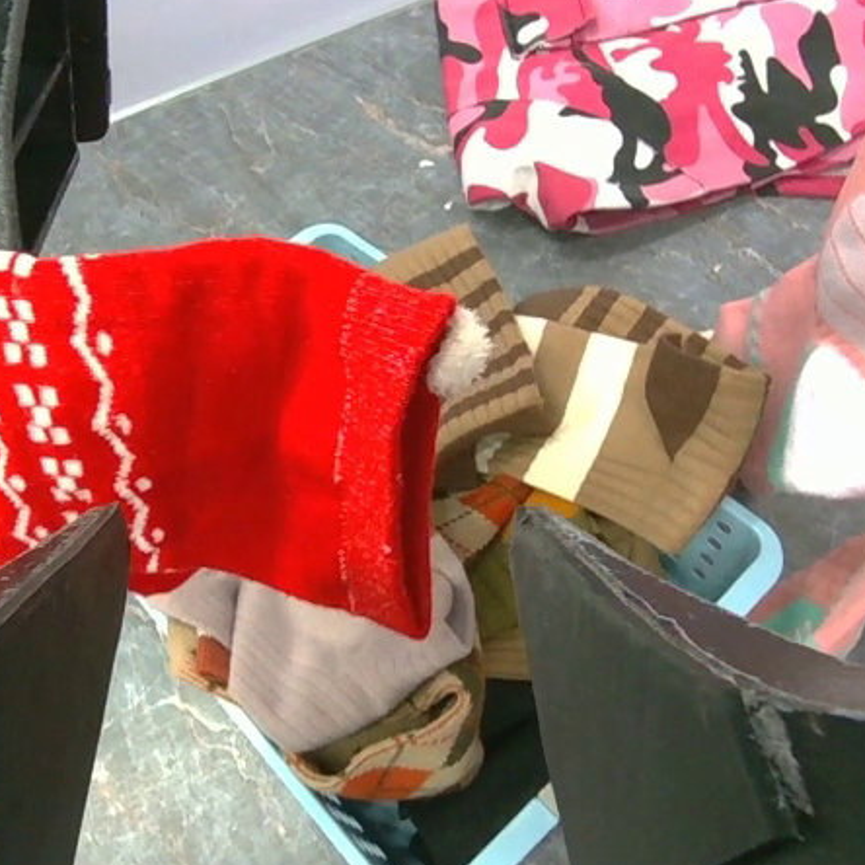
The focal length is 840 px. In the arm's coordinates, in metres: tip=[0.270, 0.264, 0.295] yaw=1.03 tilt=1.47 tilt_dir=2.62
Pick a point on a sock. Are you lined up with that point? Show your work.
Sock: at (189, 425)
Spot straight below the gripper: (332, 561)
Gap right in the picture ≈ -0.022 m
Gap up in the picture ≈ 0.017 m
Picture right, in the arm's axes = (cos(yaw), sin(yaw)) = (cos(1.03), sin(1.03)) = (0.515, 0.857)
Picture up, in the arm's axes = (-sin(yaw), cos(yaw)) = (-0.857, 0.515)
Move = gap right × picture right + gap up × picture up = -0.022 × (0.515, 0.857) + 0.017 × (-0.857, 0.515) = (-0.026, -0.010) m
Goal = tip + move = (0.270, 0.264) + (-0.026, -0.010) = (0.244, 0.254) m
Distance to move = √((-0.026)² + (-0.010)²) = 0.028 m
Lined up (within 0.02 m)? 0.028 ≥ 0.02, so no
